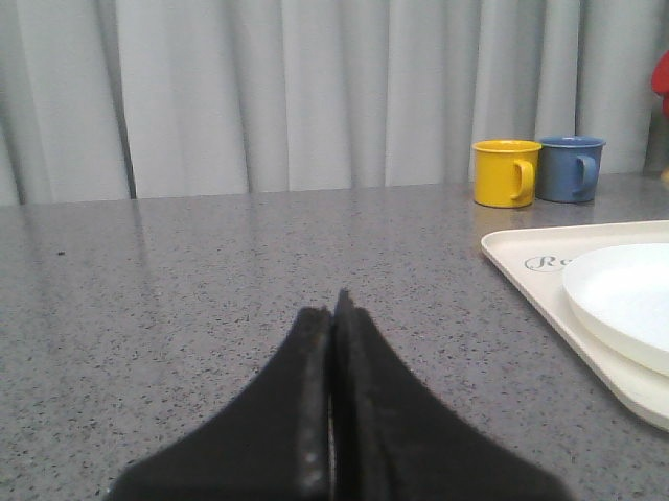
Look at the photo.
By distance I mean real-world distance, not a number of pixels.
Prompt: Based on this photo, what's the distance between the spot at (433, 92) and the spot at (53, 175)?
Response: About 513 mm.

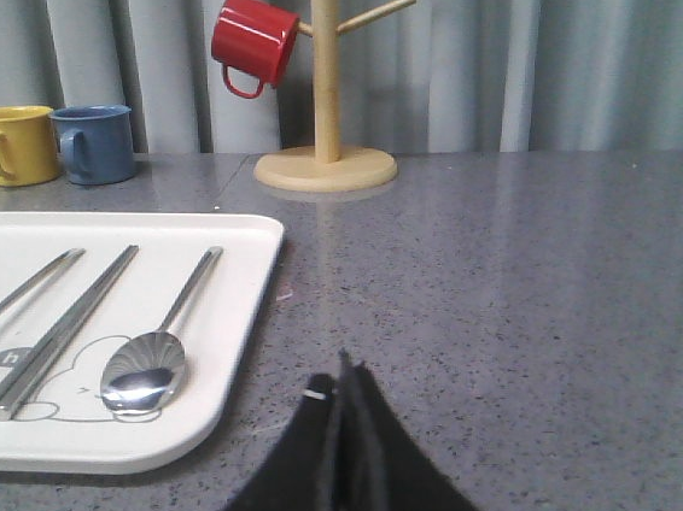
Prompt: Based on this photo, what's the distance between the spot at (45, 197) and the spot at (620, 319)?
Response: About 491 mm.

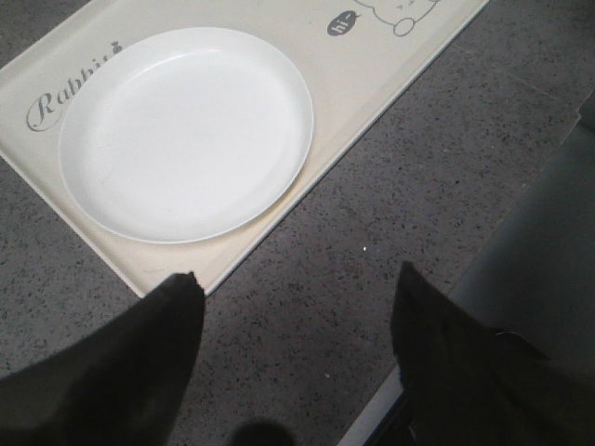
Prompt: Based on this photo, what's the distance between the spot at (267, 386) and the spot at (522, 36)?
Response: About 324 mm.

